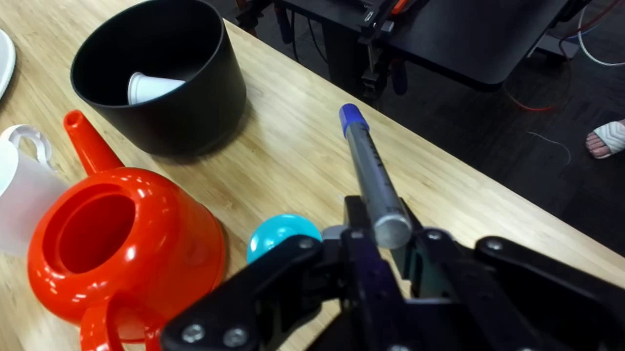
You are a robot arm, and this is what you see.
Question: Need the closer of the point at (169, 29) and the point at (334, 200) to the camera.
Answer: Weighing the point at (169, 29) against the point at (334, 200) for camera distance, the nearer is the point at (334, 200).

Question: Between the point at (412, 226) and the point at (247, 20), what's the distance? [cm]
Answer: Going straight from the point at (412, 226) to the point at (247, 20) covers 64 cm.

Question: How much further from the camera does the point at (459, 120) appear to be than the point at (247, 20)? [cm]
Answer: Along the optical axis, the point at (459, 120) lies beyond the point at (247, 20) by 69 cm.

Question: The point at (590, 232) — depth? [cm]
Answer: The distance from the camera to the point at (590, 232) is 109 cm.

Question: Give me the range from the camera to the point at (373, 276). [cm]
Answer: The depth at the point at (373, 276) is 10 cm.

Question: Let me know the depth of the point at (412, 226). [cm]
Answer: Along the camera's viewing axis, the point at (412, 226) is 14 cm out.

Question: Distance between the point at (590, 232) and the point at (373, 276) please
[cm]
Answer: The 3D distance between the point at (590, 232) and the point at (373, 276) comes to 130 cm.

